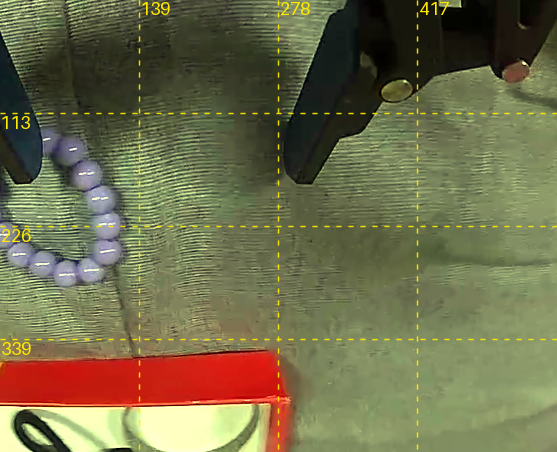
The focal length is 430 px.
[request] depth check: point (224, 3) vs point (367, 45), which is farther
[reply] point (224, 3)
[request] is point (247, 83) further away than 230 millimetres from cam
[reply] no
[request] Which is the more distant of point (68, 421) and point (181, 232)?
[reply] point (68, 421)
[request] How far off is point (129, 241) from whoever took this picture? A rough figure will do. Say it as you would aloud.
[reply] one hundred forty-one millimetres
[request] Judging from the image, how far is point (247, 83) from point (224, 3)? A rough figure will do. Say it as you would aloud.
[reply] twenty-six millimetres
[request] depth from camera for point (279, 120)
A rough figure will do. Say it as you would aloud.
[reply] one hundred thirty-four millimetres
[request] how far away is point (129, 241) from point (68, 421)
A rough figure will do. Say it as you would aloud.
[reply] one hundred one millimetres
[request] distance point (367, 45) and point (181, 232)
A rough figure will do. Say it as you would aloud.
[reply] ninety-two millimetres
